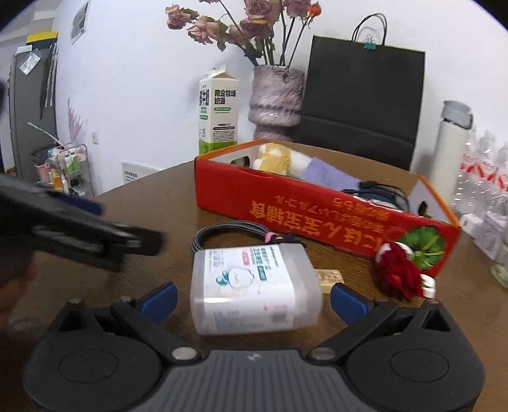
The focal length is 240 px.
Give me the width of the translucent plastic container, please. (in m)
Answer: That'd be about 0.084 m.
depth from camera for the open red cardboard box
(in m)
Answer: Estimated at 0.243 m.
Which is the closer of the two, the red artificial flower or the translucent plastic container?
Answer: That would be the translucent plastic container.
